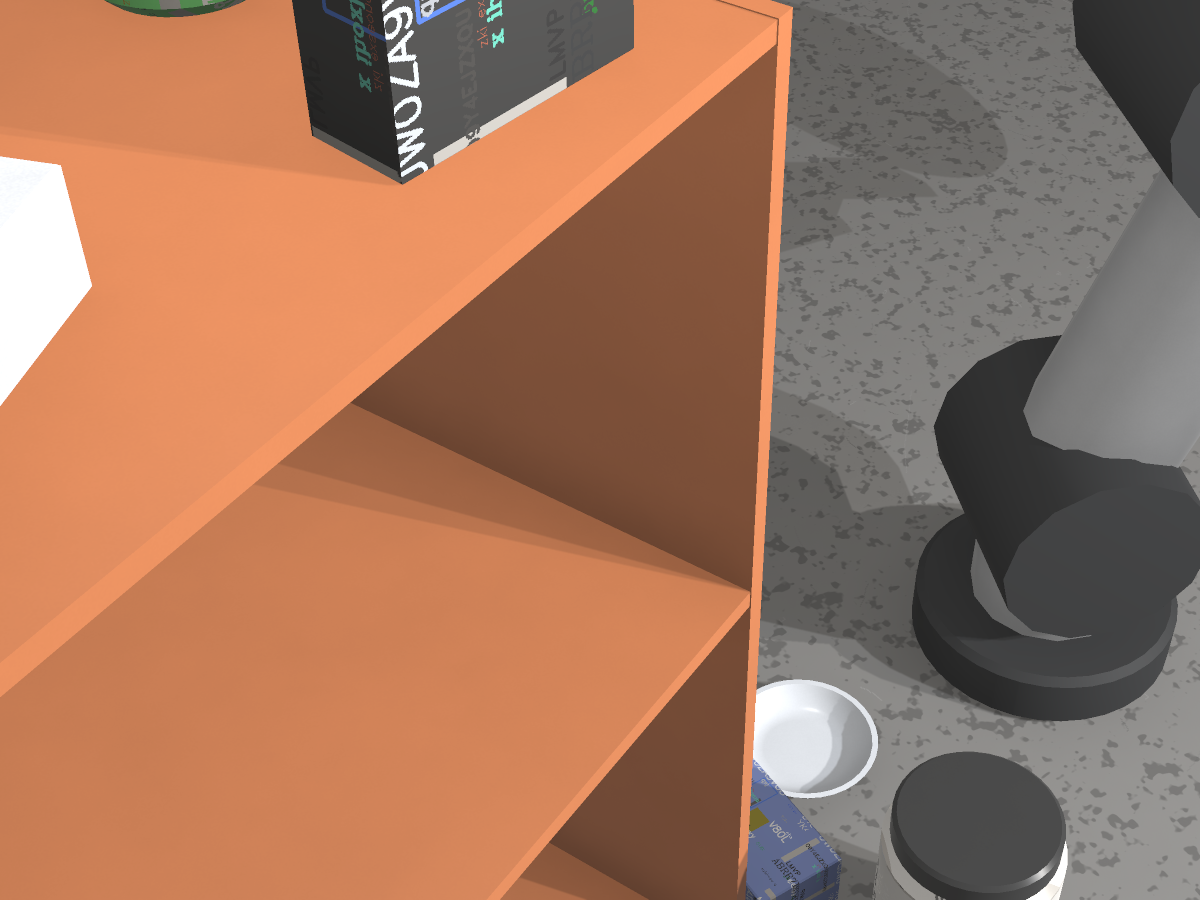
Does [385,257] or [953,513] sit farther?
[953,513]

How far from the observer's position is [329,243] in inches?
18.59

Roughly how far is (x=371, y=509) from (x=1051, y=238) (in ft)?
2.340

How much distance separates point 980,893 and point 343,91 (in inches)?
18.55

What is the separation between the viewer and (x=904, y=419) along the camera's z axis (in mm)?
1173

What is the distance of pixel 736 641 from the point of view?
0.741 metres

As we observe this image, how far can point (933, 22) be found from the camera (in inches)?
60.49

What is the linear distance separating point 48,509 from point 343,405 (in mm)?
72

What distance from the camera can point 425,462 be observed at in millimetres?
776

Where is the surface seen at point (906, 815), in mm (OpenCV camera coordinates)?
(134, 160, 813)

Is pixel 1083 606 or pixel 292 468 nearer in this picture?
pixel 292 468

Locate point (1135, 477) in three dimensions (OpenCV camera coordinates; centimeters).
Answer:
(25.8, 1.3, 89.4)

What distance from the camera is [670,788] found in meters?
0.834

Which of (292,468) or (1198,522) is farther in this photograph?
(1198,522)

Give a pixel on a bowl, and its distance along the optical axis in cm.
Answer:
[812,738], 98.1 cm

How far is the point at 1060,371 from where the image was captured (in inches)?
35.95

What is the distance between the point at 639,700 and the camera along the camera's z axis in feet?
2.226

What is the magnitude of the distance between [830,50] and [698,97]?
40.06 inches
